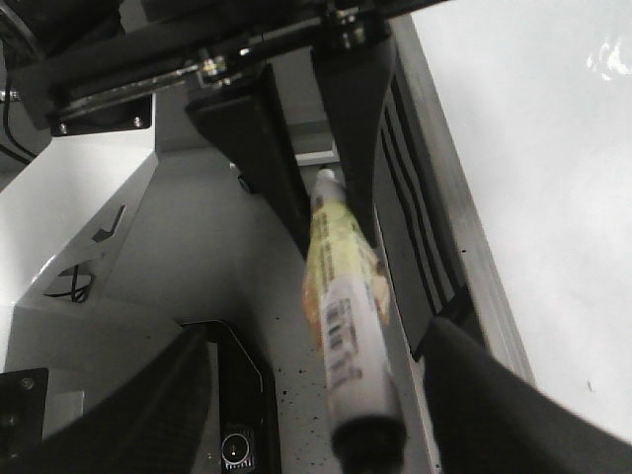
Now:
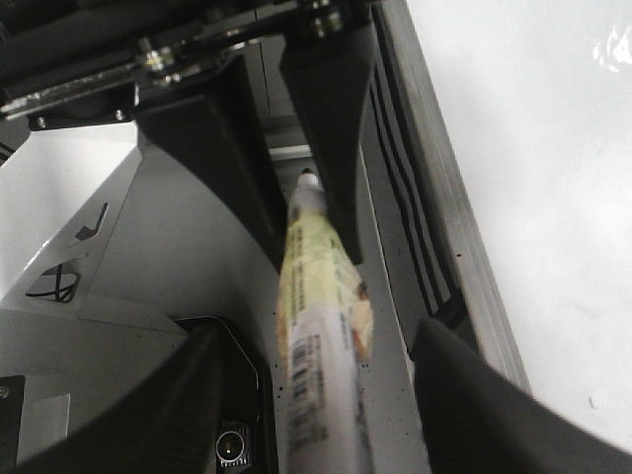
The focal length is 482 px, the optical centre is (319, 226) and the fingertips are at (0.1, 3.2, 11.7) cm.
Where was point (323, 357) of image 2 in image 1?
[353, 315]
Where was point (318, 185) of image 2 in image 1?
[336, 178]
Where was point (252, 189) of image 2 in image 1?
[288, 179]
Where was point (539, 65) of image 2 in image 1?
[537, 74]
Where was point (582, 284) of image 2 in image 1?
[580, 276]
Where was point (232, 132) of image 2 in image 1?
[271, 128]
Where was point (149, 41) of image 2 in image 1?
[207, 51]
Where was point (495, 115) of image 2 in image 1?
[496, 120]
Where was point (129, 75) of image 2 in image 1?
[179, 80]
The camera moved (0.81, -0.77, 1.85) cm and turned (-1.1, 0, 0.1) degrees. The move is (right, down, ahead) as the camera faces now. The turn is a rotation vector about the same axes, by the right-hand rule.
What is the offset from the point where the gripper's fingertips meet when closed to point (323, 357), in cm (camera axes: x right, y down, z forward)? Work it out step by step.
Match in image 1: (353, 315)
Lens distortion: small
With the camera's turn undone = (353, 315) rotated by (1.1, 0, -0.1) degrees = (353, 305)
Disparity in y = 305 - 357 = -52 px
Pixels from centre = 305 - 226 = 79 px
Depth = (focal length * move down - pixels from centre * move ahead) / disparity = (482 * (-0.77) - 79 * 1.85) / (-52) = (-371.14 - 146.15) / (-52) = -517.29 / (-52) = 9.9 cm
Right of the camera = (x - centre x) * depth / focal length = (323 - 319) * 9.9 / 482 = 0.1 cm
Down from the camera = (y - centre y) * depth / focal length = (357 - 226) * 9.9 / 482 = 2.7 cm
Offset = (right, down, depth) - fingertips = (0.1, 2.7, 9.9) - (0.1, 3.2, 11.7) = (0.0, -0.5, -1.8) cm
Would closing now pinch that exact spot? maybe
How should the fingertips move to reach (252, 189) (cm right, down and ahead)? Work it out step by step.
Match in image 1: (288, 179)
Lens distortion: small
With the camera's turn undone = (288, 179) rotated by (1.1, 0, -0.1) degrees = (288, 170)
Disparity in x = 288 - 252 = 36 px
Pixels from centre = 288 - 319 = -31 px
Depth = (focal length * move right - pixels from centre * move ahead) / disparity = (482 * 0.81 - (-31) * 1.85) / 36 = (390.42 - (-57.35)) / 36 = 447.77 / 36 = 12.4 cm
Right of the camera = (x - centre x) * depth / focal length = (252 - 319) * 12.4 / 482 = -1.7 cm
Down from the camera = (y - centre y) * depth / focal length = (189 - 226) * 12.4 / 482 = -1.0 cm
Offset = (right, down, depth) - fingertips = (-1.7, -1.0, 12.4) - (0.1, 3.2, 11.7) = (-1.8, -4.2, 0.7) cm
Would closing now pinch that exact spot? no
